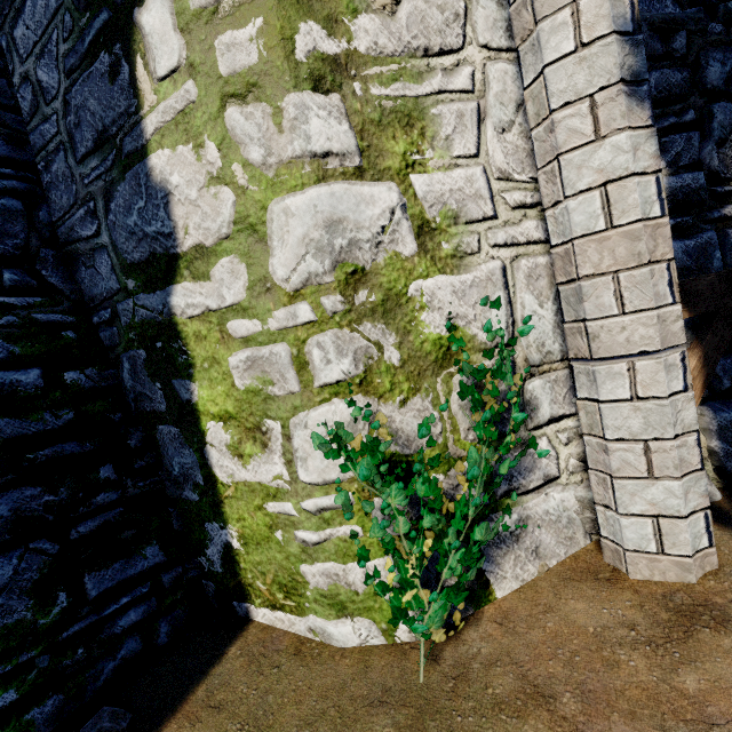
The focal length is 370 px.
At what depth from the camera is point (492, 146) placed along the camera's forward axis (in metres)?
2.43

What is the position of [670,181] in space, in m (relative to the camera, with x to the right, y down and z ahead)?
(2.31, -1.40, 2.78)

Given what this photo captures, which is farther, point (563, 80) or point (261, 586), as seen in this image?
point (261, 586)

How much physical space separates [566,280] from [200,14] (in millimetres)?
2698

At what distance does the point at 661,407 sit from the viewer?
6.92 ft

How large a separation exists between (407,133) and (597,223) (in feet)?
4.13

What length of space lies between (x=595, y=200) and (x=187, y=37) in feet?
8.45

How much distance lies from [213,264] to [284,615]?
8.47 ft

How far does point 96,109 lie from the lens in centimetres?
273

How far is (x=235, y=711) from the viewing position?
7.20ft

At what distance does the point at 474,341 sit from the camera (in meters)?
2.44

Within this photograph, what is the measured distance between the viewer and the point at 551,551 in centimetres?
265

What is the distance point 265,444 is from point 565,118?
2687 mm

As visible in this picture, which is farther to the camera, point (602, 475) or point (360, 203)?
point (602, 475)

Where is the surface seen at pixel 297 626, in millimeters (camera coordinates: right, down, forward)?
(-497, 1900, 2672)

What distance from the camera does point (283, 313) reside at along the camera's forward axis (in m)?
2.27

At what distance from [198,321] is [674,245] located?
3.58 metres

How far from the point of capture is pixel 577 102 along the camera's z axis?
205cm

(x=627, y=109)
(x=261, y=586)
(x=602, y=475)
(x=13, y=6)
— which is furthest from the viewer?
(x=13, y=6)

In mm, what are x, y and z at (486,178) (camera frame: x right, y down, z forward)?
(801, -1241, 2430)

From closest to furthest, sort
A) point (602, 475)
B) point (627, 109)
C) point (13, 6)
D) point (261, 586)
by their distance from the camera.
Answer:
1. point (627, 109)
2. point (602, 475)
3. point (261, 586)
4. point (13, 6)

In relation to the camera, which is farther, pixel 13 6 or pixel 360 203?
pixel 13 6

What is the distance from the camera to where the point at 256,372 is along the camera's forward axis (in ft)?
7.87
